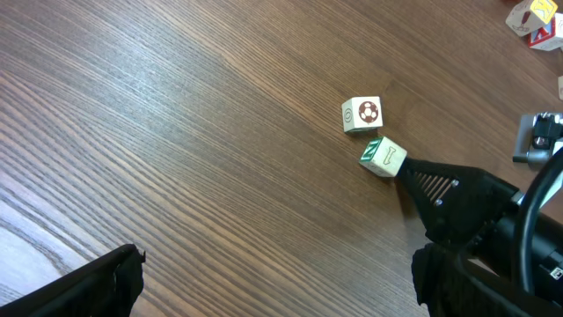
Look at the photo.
From the camera, how far is the small green-printed cube at 383,155?
27.9 cm

What's the forward offset of the soccer-ball cube at 362,115 from the fingertips along the tool axis?
19.7 cm

Tell me the sideways offset of the soccer-ball cube at 362,115 relative to the end effector.
Right by 7.9 cm

What is the lateral distance, with direction, from the gripper tips to the small green-printed cube at 383,155?
Right by 10.0 cm

